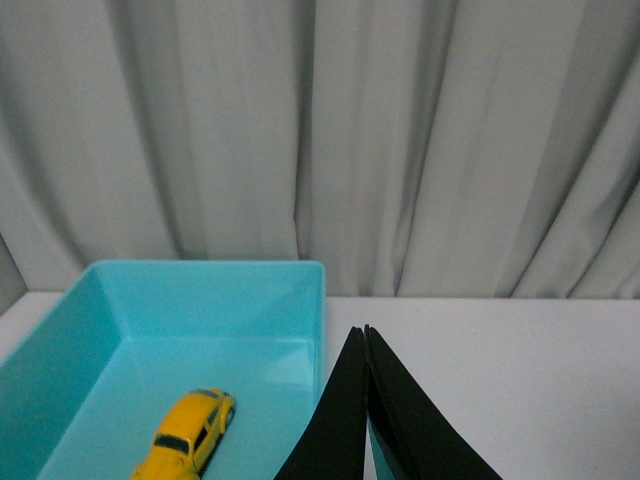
The point at (x=43, y=251) — depth? Estimated at 0.497 m.
Estimate, in the real 3D scene, the distance from the point at (x=528, y=354) to the point at (x=237, y=396). That's roughly 0.324 m.
Depth order question: does the point at (x=310, y=102) come after the point at (x=528, y=354) going away from the camera? True or false? False.
Does the point at (x=209, y=222) sit beyond the 0.3 m mark from the camera? True or false? True.
How far into the scene is the point at (x=200, y=193), counting from the camera? The point at (x=200, y=193) sits about 0.439 m away.
Estimate how far the point at (x=310, y=102) lies from the point at (x=200, y=193) in the physical scene. They're about 0.156 m apart.
Give the depth of the point at (x=154, y=355) relative to the camera. It's about 0.439 m away.
